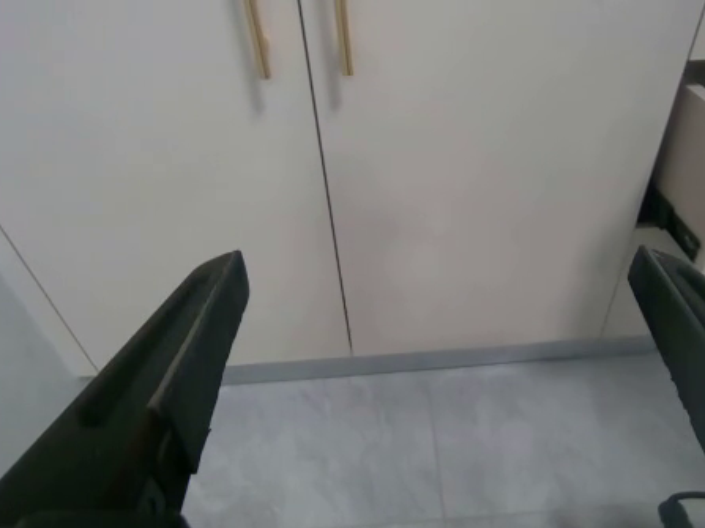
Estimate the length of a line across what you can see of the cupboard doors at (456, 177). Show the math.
Actual span: about 41.6 cm
Edge pixels: (328, 177), (647, 177)
Apparent span = 647 - 328 = 319 px
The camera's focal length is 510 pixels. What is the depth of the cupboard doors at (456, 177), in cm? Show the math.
Depth = focal length * actual span / apparent span = 510 * 41.6 / 319 = 66.5 cm
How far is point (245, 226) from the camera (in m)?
0.670
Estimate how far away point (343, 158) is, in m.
0.621
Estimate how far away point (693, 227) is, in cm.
62.9
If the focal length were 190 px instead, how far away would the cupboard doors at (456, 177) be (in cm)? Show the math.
Depth = focal length * actual span / apparent span = 190 * 41.6 / 319 = 24.8 cm
